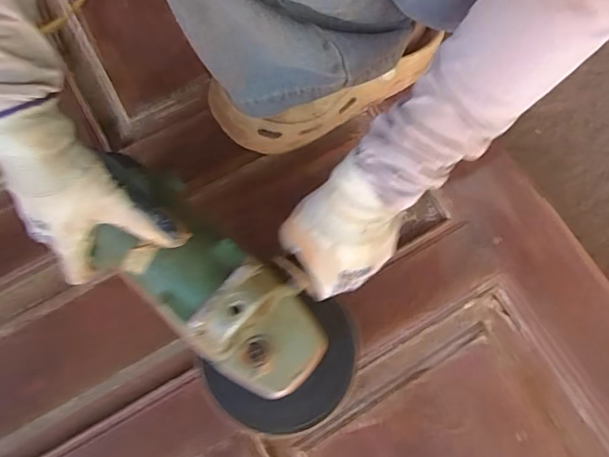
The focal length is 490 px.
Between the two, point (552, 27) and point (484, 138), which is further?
point (484, 138)

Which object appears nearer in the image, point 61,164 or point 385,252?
point 61,164

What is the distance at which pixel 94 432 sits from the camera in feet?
1.528

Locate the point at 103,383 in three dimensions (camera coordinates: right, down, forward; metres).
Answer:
(-0.197, 0.152, 0.482)

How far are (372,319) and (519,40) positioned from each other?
292 mm

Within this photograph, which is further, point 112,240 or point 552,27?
point 112,240

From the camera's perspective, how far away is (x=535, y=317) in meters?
0.494

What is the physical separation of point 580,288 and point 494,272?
0.298 ft

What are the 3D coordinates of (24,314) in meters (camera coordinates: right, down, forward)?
(-0.282, 0.087, 0.496)

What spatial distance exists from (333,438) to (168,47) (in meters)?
0.468

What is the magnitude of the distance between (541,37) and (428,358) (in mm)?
321

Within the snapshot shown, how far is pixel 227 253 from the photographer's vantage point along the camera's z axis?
15.12 inches

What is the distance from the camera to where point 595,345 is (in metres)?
0.483

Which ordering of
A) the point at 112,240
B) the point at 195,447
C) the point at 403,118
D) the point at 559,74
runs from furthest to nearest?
the point at 195,447, the point at 112,240, the point at 403,118, the point at 559,74

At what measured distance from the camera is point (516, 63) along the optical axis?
11.30 inches

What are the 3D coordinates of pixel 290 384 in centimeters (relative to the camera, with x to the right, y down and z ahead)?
(-1.2, 12.6, 39.6)

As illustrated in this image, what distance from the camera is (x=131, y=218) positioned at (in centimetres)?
37.2

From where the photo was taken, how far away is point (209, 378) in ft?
1.541

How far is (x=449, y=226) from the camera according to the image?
1.711 feet

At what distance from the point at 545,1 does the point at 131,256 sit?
32.7 cm

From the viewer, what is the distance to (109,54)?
0.577 meters

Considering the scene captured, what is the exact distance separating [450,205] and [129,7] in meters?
0.448

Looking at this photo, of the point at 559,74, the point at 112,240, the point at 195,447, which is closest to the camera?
the point at 559,74
